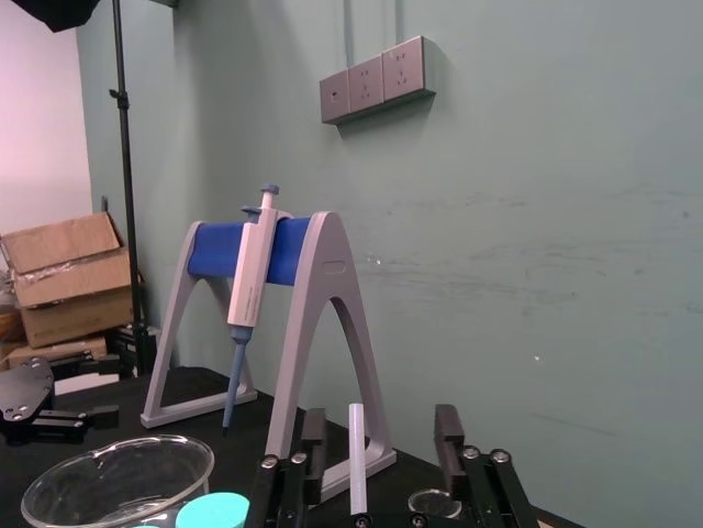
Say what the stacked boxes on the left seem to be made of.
Brown cardboard.
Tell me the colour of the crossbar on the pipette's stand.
The crossbar is blue.
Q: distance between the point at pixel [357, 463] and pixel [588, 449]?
55 cm
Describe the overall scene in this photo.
A pipette hangs on a stand with A-shaped legs on a dark tabletop, with a clear round container and black gripper parts in the foreground. Behind it is a scuffed, pale green wall with a row of power outlets. Cardboard boxes are piled on the left next to a black pole.
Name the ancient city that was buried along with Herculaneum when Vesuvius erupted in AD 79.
Pompeii.
